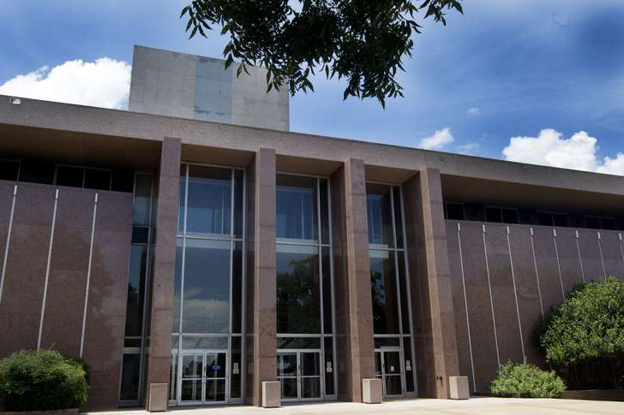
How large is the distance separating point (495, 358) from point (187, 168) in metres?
16.7

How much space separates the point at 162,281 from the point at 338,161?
9271mm

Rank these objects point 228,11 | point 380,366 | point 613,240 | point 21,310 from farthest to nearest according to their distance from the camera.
point 613,240, point 380,366, point 21,310, point 228,11

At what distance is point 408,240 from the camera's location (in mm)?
25547

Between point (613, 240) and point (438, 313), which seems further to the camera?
point (613, 240)

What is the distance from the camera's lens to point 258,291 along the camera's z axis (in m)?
20.7

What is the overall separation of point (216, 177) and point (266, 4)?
1677 centimetres

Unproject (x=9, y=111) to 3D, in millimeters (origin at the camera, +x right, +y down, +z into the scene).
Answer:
(-11444, -3626, 20297)

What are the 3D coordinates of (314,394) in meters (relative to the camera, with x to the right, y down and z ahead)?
(0.09, 7.70, 22.03)

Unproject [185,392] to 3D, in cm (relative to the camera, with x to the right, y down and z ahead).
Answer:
(-480, 704, 2042)

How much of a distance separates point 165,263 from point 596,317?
1904 cm

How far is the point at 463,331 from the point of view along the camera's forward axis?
25.2 metres

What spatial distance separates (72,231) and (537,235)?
22548 mm

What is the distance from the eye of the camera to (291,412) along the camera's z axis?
17297mm

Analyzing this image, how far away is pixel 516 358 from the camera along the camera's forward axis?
25688 millimetres

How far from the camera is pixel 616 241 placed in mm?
30500

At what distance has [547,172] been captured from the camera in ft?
93.7

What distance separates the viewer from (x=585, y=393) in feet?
76.1

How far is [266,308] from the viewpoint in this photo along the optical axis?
20.5 metres

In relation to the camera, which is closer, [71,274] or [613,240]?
[71,274]

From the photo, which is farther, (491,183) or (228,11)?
(491,183)

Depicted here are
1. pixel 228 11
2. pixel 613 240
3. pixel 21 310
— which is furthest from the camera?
pixel 613 240

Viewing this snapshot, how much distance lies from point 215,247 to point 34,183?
25.4 feet
